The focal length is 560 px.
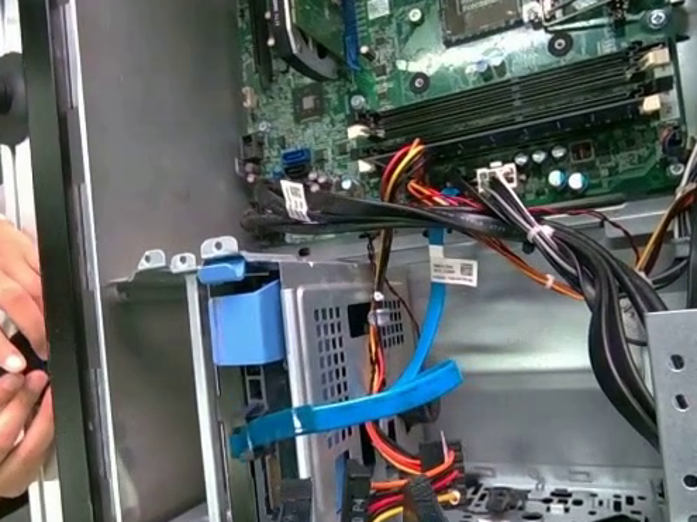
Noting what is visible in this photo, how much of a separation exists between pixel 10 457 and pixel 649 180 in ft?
1.58

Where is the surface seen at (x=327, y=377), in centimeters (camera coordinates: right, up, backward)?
(-0.9, -4.8, -22.9)

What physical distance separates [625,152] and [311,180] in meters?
0.17

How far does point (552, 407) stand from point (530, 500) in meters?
0.05

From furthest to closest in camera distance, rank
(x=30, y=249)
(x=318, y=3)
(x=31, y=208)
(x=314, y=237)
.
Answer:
(x=31, y=208) → (x=30, y=249) → (x=314, y=237) → (x=318, y=3)

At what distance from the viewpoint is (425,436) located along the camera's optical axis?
33.2 cm

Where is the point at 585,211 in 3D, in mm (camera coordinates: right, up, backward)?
(107, 22, -259)

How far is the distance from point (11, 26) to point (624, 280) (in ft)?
1.82

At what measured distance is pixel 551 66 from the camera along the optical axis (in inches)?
11.58

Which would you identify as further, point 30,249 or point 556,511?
point 30,249

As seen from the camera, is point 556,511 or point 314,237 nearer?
point 556,511

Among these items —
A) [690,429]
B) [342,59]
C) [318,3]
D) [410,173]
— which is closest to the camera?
[690,429]

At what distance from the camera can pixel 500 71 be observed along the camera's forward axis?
11.99 inches

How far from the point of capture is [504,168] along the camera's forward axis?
279 millimetres

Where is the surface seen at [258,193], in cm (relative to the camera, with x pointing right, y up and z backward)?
(-4.9, 3.6, -30.4)

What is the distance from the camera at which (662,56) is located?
257mm

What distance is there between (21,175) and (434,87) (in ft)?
1.28

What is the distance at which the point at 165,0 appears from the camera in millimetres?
312

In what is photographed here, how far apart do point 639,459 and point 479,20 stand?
9.69 inches

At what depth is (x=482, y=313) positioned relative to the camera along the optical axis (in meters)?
0.32

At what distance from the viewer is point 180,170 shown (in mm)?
307

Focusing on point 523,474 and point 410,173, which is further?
point 523,474

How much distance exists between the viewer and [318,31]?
0.984 ft
